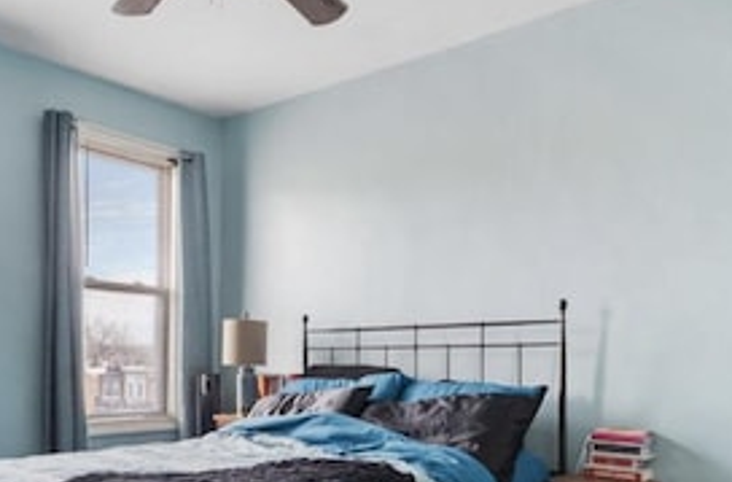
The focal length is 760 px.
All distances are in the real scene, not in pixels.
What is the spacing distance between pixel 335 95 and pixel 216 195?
110cm

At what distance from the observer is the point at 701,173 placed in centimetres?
328

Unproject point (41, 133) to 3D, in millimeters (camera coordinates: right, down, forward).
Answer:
(-1741, -553, 4105)

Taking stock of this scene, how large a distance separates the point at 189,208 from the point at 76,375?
136 centimetres

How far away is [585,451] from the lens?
3.35 m

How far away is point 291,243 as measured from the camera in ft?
15.5

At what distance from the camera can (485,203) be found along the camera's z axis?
389cm

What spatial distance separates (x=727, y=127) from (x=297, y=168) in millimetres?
2419

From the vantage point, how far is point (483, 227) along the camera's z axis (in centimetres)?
388

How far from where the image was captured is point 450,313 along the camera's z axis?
392cm

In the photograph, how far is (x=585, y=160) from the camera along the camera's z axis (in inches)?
142

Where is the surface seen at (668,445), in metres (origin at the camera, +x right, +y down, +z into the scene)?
(1.26, 0.87, 3.16)

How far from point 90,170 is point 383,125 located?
1738 millimetres

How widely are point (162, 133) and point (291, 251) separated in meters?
1.10

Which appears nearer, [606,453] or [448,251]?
[606,453]

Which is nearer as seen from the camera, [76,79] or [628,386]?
[628,386]

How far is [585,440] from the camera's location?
11.1 ft

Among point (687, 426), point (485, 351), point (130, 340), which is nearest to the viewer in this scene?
point (687, 426)

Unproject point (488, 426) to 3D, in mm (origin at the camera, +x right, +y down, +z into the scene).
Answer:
(497, 770, 3064)

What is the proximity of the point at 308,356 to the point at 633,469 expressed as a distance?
2049mm

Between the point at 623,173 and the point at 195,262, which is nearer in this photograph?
the point at 623,173

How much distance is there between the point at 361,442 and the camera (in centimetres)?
299

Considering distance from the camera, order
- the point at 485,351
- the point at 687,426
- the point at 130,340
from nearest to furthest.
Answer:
the point at 687,426
the point at 485,351
the point at 130,340
